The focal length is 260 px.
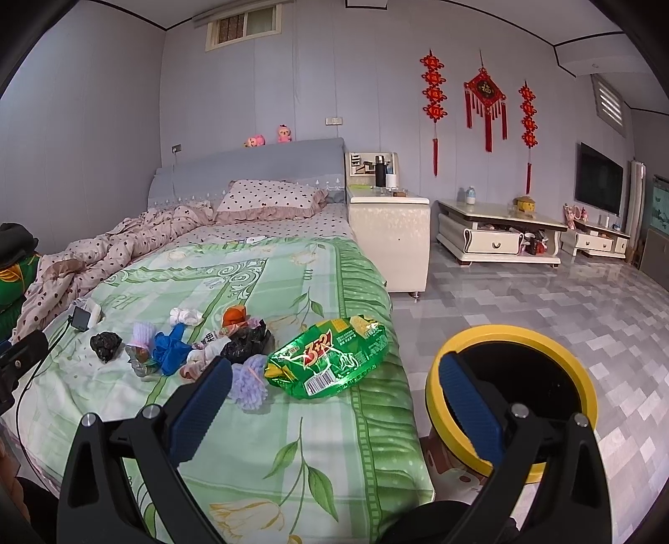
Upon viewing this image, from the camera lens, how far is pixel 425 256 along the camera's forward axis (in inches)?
55.84

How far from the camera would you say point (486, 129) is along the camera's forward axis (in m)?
1.989

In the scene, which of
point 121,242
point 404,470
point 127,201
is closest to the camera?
point 404,470

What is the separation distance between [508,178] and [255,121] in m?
2.745

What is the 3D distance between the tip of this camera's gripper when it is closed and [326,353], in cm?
17.7

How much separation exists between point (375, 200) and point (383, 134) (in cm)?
129.0

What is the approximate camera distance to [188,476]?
0.187 meters

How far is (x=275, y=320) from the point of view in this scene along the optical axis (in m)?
0.483

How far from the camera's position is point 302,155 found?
2.010 metres

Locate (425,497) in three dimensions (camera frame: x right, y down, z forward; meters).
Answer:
(0.099, 0.231, 0.195)

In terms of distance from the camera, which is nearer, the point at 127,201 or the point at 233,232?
the point at 233,232

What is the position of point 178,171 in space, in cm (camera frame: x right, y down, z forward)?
(-156.8, -114.2, 205.4)

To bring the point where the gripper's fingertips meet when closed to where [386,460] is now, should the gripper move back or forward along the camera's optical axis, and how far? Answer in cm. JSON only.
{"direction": "forward", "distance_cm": 9.3}

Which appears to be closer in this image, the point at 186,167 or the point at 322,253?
the point at 322,253

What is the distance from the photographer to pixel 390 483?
0.198 meters

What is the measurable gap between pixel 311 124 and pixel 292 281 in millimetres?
2112

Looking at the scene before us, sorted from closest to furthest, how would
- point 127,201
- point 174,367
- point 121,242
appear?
point 174,367 → point 121,242 → point 127,201

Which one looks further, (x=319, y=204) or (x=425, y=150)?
(x=425, y=150)

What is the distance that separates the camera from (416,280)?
148.4 cm

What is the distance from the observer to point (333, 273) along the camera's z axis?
64.3 centimetres

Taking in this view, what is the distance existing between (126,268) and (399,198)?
54.81 inches

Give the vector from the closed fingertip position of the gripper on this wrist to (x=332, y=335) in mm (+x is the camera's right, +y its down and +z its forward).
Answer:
(-3, 24, 182)

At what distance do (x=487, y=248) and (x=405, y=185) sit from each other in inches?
39.54

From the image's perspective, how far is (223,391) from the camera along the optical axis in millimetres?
98

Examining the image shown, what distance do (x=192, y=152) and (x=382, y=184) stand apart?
2.016 metres

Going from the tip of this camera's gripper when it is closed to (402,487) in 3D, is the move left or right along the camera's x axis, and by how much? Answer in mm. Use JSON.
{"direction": "right", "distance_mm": 69}

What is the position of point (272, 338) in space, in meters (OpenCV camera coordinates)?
(-0.108, 0.092, 0.436)
